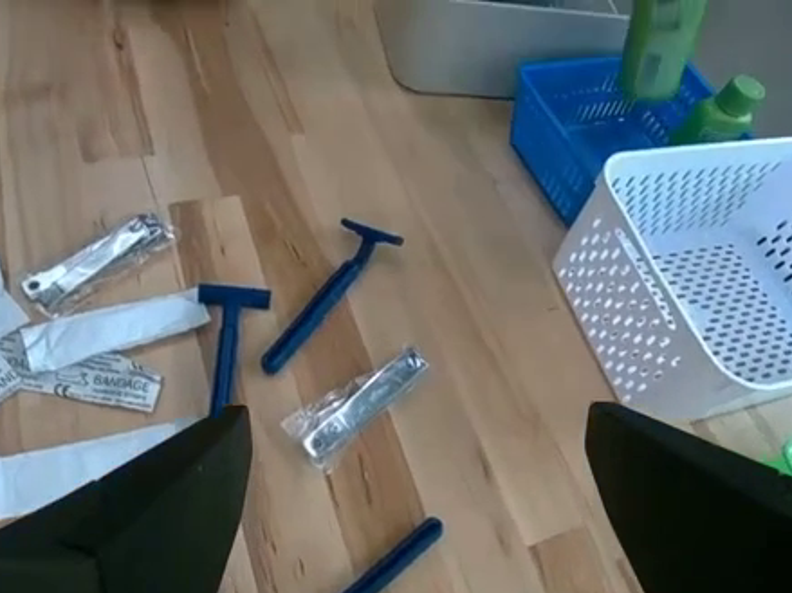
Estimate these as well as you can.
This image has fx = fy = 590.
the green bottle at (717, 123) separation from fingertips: 37.5 centimeters
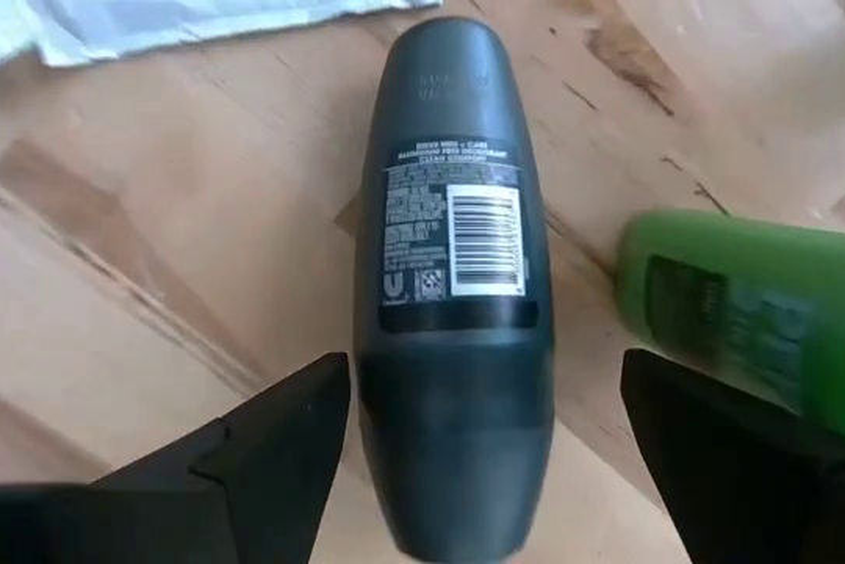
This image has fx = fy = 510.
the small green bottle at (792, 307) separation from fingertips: 5.5 centimeters
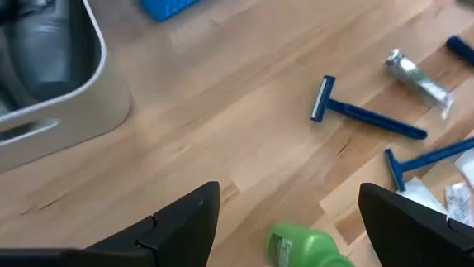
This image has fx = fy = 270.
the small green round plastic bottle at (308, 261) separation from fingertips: 4.1 centimeters
